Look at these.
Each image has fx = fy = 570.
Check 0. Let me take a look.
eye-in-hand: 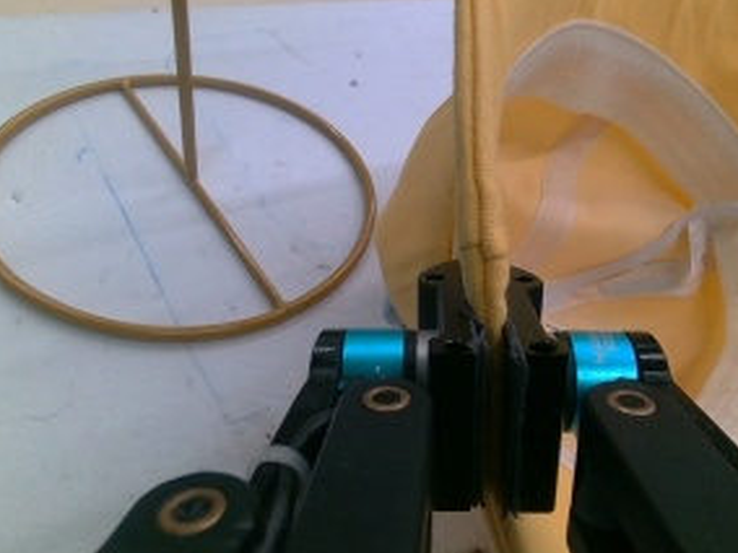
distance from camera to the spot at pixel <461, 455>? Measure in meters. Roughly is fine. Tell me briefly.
0.08 m.
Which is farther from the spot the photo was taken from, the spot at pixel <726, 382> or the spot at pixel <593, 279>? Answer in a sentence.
The farther one is the spot at pixel <593, 279>.
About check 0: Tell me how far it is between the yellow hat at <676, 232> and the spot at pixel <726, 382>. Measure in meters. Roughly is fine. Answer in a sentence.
It comes to 0.06 m.
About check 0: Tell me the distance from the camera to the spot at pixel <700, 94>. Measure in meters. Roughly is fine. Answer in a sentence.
The depth is 0.20 m.
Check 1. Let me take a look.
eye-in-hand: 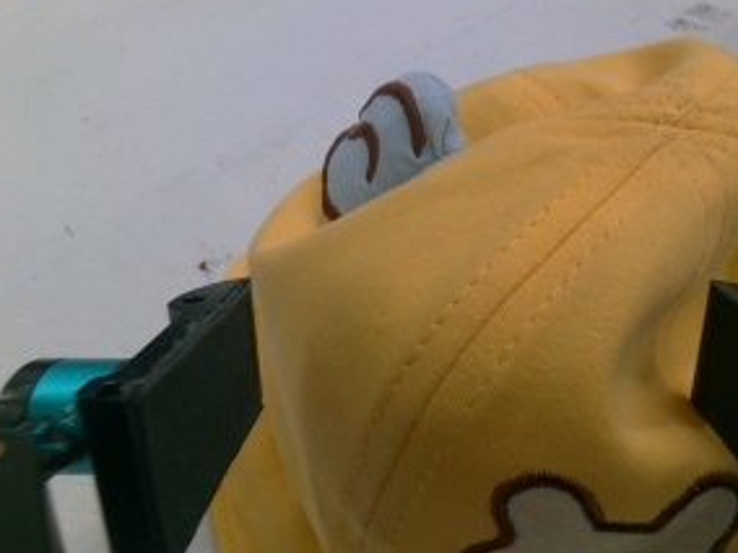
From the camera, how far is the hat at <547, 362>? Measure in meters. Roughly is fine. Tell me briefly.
Looks like 0.08 m.
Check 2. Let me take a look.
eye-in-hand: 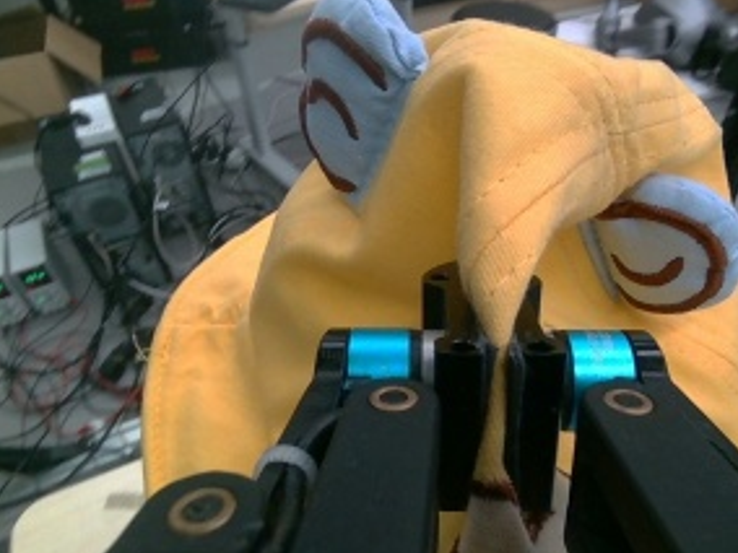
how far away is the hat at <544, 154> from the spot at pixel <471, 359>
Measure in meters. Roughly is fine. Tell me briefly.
Looks like 0.04 m.
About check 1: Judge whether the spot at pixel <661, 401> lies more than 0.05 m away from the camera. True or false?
True.
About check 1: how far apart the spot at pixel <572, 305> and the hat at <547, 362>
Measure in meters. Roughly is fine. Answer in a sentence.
I'd say 0.01 m.
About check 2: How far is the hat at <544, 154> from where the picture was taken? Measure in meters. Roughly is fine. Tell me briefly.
Looks like 0.10 m.
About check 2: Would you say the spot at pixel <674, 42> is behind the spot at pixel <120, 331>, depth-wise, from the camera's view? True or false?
True.
